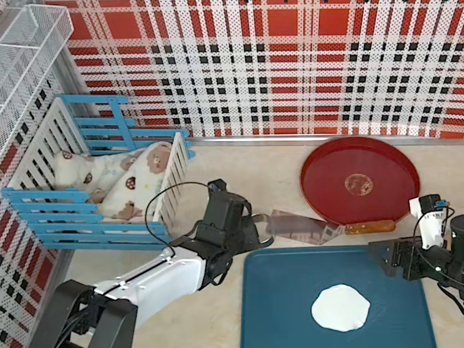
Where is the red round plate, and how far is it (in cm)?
(345, 181), 114.4 cm
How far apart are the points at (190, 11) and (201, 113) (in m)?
0.311
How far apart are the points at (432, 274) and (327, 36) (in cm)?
60.0
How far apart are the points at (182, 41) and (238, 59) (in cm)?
13.8
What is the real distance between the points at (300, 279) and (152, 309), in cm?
45.7
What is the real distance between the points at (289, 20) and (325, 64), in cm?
15.6
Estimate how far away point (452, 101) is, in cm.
120.6
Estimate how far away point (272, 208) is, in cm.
110.3
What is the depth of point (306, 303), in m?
0.923
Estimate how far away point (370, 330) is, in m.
0.895
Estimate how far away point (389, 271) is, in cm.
76.8
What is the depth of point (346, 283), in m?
0.959
